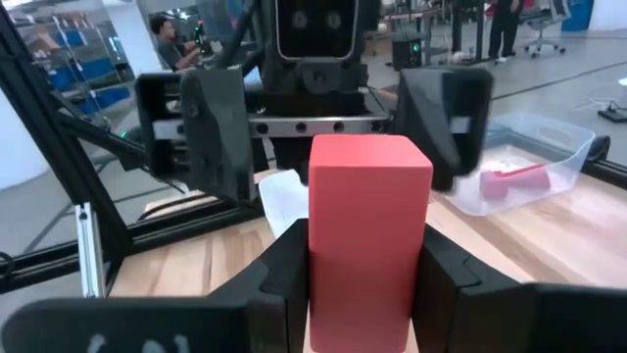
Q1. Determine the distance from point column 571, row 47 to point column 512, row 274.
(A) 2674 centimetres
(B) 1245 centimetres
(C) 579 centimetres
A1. C

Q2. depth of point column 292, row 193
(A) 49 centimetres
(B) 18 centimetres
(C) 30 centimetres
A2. A

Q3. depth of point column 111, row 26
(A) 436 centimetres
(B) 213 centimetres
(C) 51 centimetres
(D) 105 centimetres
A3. A

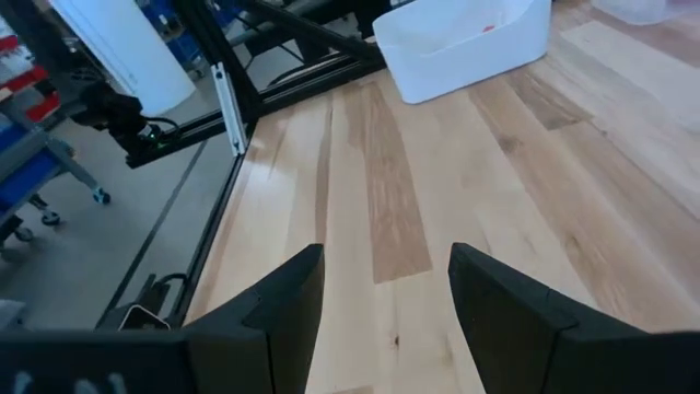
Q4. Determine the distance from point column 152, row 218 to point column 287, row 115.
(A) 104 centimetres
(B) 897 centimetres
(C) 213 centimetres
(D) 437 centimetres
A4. C

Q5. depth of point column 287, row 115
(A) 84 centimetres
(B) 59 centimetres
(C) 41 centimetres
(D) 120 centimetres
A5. B

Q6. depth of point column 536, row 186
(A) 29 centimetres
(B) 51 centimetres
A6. A

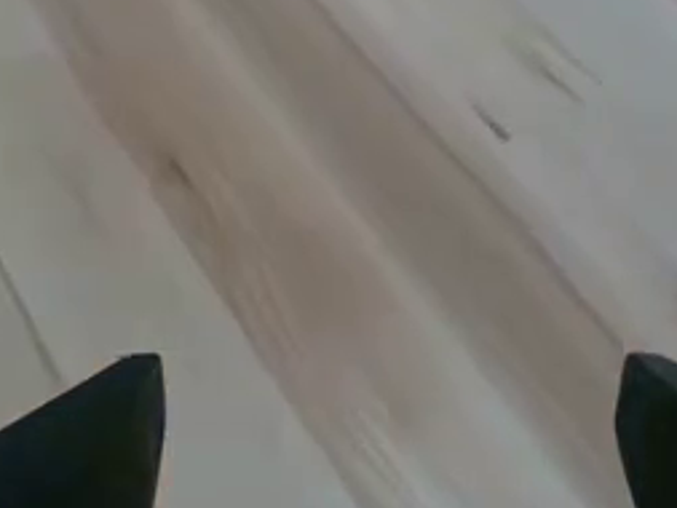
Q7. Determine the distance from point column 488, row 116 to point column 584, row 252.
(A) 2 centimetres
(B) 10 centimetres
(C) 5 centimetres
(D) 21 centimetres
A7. C

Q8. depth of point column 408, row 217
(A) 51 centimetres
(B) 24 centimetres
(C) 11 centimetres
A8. B

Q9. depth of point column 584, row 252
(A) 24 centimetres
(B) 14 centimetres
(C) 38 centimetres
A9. A

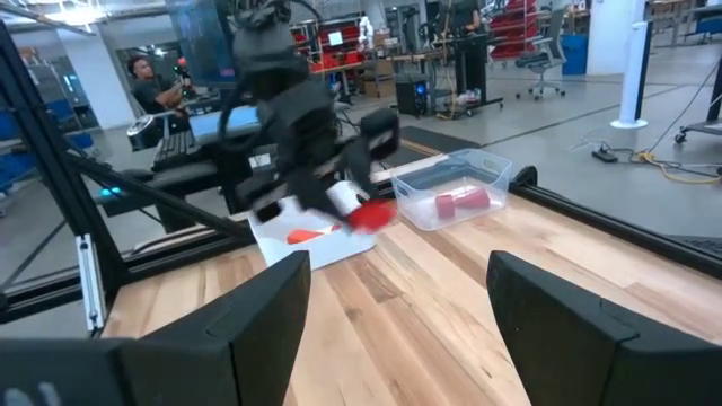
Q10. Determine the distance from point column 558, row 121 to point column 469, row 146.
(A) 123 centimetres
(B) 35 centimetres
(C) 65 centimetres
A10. A

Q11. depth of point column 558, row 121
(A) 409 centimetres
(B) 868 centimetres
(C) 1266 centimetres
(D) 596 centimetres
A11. A

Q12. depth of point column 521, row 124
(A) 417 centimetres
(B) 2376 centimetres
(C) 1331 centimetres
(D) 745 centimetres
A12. A

